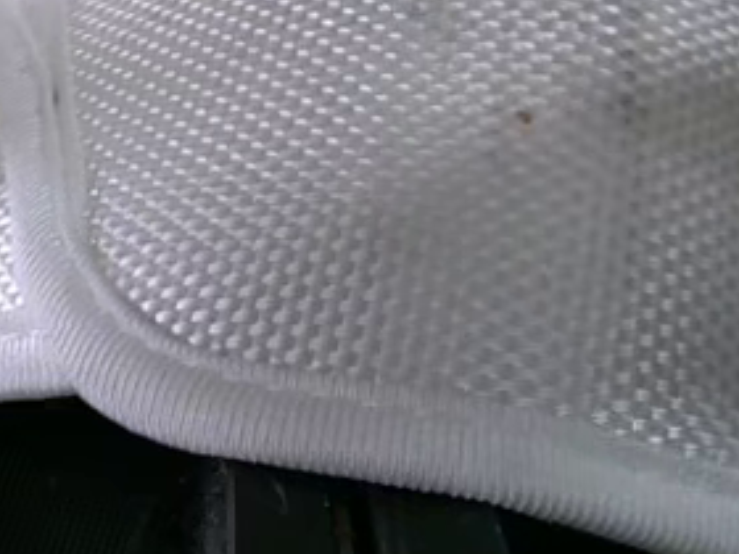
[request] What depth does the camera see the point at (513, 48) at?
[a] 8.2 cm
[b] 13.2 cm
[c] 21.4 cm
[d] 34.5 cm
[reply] [a]
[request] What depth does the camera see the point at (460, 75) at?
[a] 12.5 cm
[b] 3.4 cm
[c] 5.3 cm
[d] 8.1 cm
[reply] [d]
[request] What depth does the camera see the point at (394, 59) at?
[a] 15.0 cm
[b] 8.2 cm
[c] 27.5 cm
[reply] [b]
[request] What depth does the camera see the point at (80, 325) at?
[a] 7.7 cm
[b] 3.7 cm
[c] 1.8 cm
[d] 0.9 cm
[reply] [a]
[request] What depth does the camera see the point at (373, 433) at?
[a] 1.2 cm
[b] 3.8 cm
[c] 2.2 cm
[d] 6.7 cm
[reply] [d]
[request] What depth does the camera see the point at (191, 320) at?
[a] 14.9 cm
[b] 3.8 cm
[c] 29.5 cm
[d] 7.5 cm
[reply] [d]
